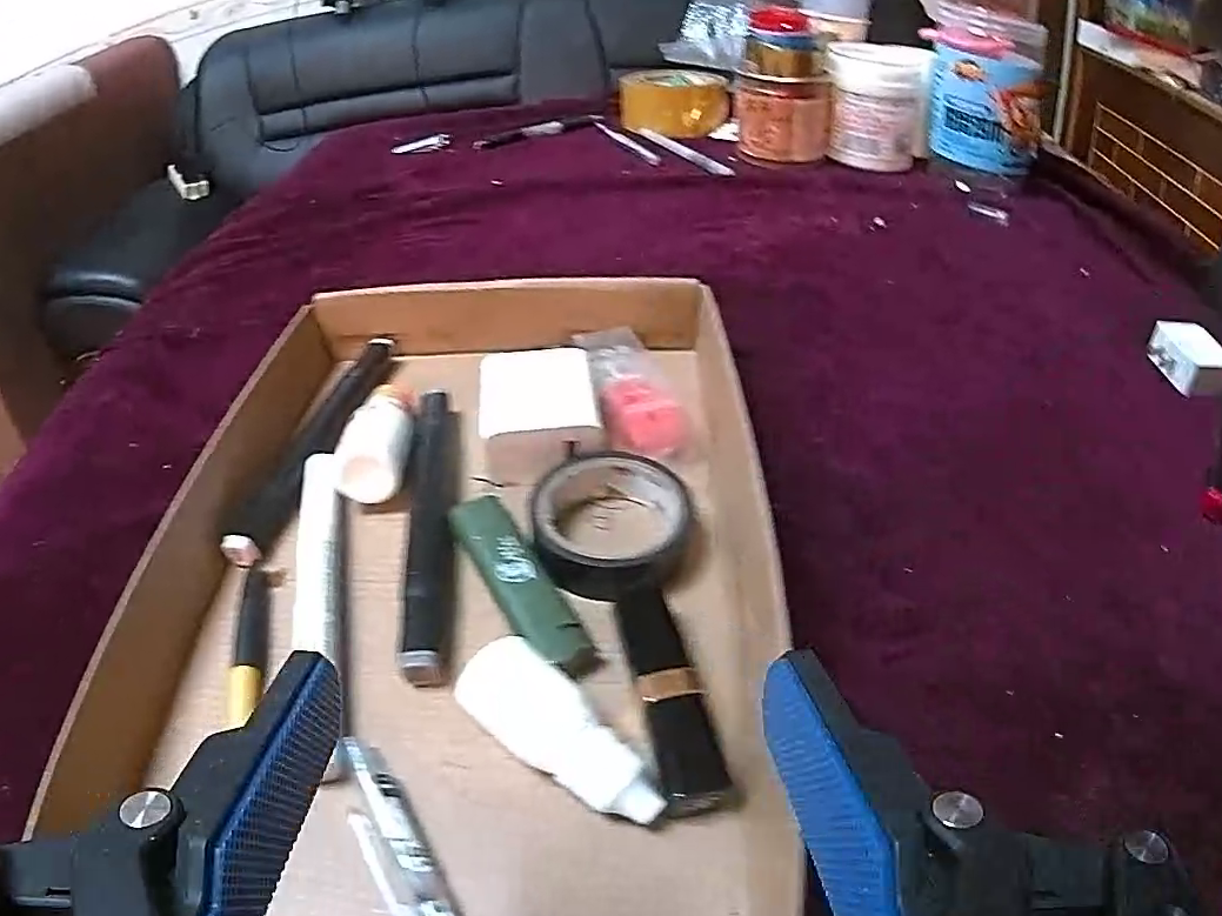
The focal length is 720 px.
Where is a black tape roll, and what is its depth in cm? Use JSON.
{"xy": [596, 475], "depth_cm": 26.7}
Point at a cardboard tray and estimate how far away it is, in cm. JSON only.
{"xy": [576, 906], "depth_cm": 16.5}
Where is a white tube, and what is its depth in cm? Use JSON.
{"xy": [538, 714], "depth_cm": 18.4}
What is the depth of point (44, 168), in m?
1.08
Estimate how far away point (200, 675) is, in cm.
22.7
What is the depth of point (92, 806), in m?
0.17
